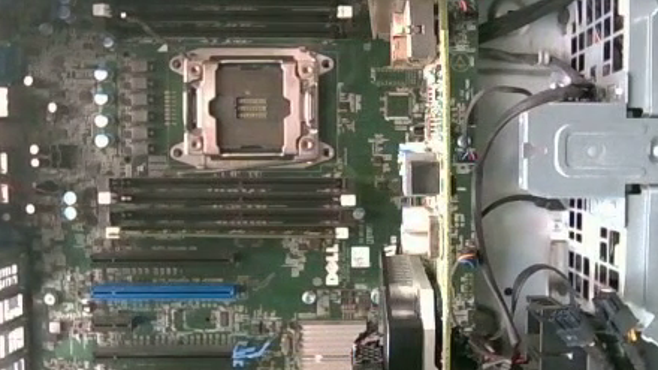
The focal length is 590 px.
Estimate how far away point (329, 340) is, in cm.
37.5
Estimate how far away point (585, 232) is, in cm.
36.0
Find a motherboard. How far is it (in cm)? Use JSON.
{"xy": [211, 155], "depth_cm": 36.8}
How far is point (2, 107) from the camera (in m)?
0.339
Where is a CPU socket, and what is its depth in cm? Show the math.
Pixel: (250, 99)
Edges: (184, 108), (317, 108)
Span in pixels = 317 - 184 = 133 px
Actual span: about 8.3 cm
Distance = focal length * actual span / span in pixels = 590 * 8.3 / 133 = 36.8 cm
